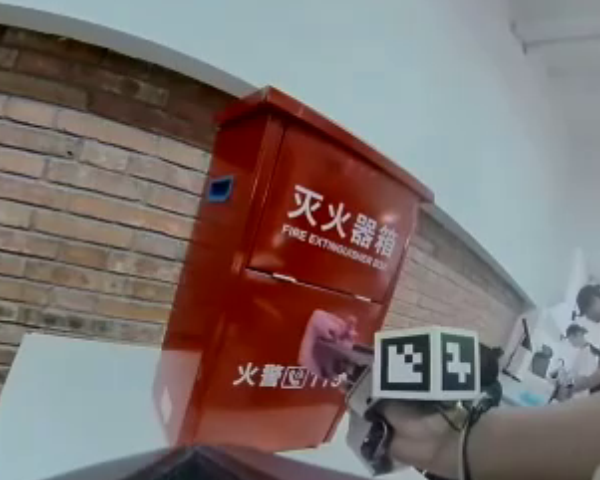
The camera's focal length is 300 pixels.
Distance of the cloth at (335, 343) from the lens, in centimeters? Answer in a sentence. The distance from the camera to the cloth at (335, 343) is 39.3 cm.
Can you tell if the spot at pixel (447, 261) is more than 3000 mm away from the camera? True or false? False
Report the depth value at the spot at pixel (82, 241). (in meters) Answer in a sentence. From where the picture was taken, the spot at pixel (82, 241) is about 0.570 m away.
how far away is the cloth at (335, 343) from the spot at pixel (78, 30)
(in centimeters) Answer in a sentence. The distance from the spot at pixel (78, 30) to the cloth at (335, 343) is 73.1 cm.
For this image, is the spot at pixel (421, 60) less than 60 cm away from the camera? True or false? False
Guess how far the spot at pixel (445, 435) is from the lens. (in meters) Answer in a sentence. The camera is separated from the spot at pixel (445, 435) by 0.247 m.
